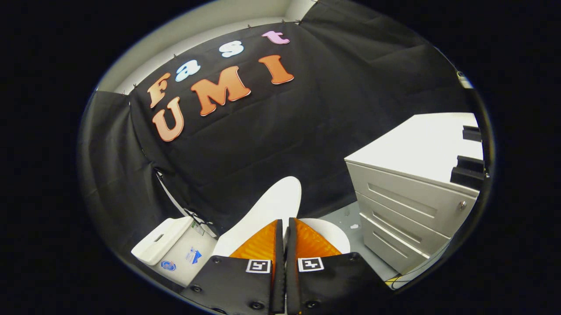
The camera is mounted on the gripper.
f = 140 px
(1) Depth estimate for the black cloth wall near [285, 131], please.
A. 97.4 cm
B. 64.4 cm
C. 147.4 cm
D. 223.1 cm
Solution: A
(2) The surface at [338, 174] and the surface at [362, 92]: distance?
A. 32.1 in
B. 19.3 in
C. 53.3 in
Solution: A
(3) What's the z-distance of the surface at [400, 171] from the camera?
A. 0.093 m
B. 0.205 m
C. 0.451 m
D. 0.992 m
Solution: B
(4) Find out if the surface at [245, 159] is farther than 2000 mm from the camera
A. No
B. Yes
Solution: A
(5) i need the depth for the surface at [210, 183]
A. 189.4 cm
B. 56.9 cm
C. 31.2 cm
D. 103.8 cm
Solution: D
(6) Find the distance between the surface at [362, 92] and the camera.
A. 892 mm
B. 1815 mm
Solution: A
